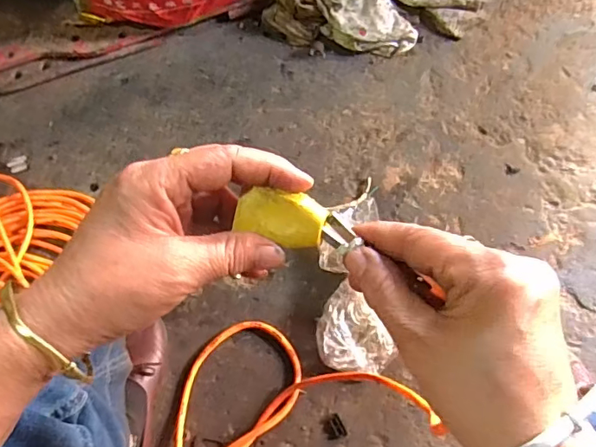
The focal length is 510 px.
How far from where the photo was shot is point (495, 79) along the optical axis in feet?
2.887

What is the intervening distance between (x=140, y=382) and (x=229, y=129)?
0.425m

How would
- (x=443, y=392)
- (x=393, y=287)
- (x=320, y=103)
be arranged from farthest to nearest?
1. (x=320, y=103)
2. (x=393, y=287)
3. (x=443, y=392)

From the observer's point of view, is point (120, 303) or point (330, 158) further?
point (330, 158)

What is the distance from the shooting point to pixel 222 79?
0.900 m

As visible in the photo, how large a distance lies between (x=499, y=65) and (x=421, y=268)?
781 mm

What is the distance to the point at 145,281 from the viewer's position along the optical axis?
225 millimetres

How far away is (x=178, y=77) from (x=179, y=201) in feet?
2.376

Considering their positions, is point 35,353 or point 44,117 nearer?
point 35,353

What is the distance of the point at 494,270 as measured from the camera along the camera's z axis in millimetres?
200

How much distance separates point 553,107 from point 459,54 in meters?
0.183

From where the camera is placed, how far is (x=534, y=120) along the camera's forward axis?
0.845 metres

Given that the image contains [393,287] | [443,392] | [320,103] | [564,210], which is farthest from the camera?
[320,103]

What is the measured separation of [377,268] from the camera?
0.788 ft

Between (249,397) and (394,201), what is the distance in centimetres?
36.1

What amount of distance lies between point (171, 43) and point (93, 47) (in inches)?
5.26

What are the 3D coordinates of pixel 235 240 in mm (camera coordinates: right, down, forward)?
(-31, 8, 250)

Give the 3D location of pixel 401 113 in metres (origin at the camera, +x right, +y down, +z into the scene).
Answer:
(0.173, -0.184, 0.861)

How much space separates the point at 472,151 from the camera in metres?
0.832

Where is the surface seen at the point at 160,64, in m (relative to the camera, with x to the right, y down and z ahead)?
(-0.243, -0.281, 0.909)

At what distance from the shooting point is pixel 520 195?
31.42 inches

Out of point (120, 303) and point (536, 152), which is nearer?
point (120, 303)

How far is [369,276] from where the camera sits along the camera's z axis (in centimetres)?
24.0
